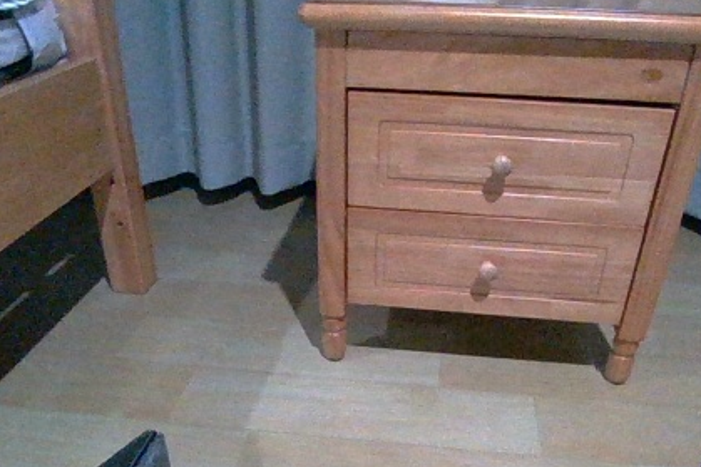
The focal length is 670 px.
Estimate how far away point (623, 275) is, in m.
0.833
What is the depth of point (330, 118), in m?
0.767
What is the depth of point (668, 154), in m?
0.749
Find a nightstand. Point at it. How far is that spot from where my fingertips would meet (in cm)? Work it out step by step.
Where the fingertips would meet: at (431, 461), depth ≈ 10.2 cm
Nightstand: at (512, 128), depth ≈ 75.3 cm
Forward = object depth - fingertip depth = 75.3 - 10.2 = 65.1 cm
Right of the fingertips ≈ 15.0 cm
Down from the fingertips ≈ -23.9 cm
Straight-line distance = √(forward² + right² + down²) = √(65.1² + 15.0² + (-23.9)²) = 71.0 cm
